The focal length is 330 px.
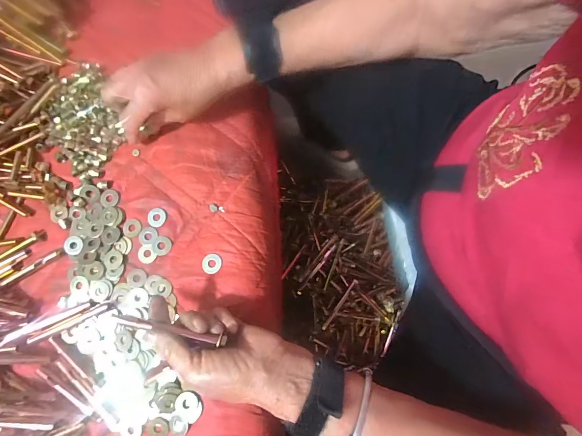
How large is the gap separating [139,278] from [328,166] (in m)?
0.567

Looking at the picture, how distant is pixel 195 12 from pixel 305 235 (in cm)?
39.0

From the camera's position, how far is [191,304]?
0.352 m

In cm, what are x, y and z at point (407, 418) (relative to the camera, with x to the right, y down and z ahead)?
(9.5, 16.4, 27.1)

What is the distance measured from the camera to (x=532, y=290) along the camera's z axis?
0.258 metres

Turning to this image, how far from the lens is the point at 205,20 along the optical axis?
439 millimetres

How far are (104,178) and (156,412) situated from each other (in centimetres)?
26.6

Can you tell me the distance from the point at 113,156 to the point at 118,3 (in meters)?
0.231

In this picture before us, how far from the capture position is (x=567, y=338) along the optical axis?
9.19 inches

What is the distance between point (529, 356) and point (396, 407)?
11.0 centimetres

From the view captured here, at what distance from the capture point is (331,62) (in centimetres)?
33.8

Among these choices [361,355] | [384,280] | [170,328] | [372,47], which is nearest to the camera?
[170,328]

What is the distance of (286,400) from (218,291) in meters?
0.137

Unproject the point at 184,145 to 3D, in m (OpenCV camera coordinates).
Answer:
(-0.125, -0.085, 0.389)

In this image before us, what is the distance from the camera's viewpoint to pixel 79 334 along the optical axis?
13.67 inches

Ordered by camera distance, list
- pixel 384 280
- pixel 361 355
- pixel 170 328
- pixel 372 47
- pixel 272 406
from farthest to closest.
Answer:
pixel 361 355
pixel 384 280
pixel 372 47
pixel 170 328
pixel 272 406

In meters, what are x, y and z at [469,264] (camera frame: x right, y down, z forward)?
(0.171, 0.045, 0.322)

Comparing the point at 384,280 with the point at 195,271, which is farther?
the point at 384,280

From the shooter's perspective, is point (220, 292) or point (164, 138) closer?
point (220, 292)

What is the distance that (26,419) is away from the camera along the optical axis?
0.307 meters

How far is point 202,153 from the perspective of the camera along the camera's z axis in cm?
38.5

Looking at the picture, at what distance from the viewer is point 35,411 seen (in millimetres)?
315

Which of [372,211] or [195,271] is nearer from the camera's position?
[195,271]
